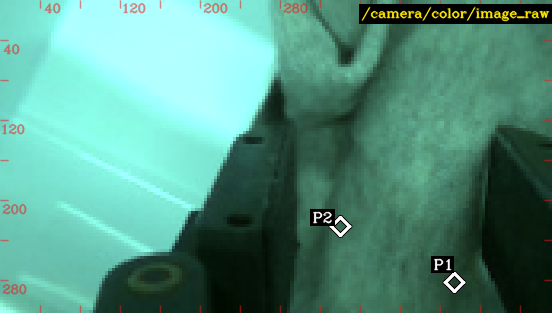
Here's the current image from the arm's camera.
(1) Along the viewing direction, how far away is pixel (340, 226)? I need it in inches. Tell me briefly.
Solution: From the lens, pixel (340, 226) is about 3.8 in away.
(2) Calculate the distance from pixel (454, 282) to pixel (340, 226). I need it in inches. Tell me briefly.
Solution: Taking depth into account, pixel (454, 282) and pixel (340, 226) are 0.8 in apart.
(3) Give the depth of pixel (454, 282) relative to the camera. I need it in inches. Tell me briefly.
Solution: The range from the camera to pixel (454, 282) is 3.9 in.
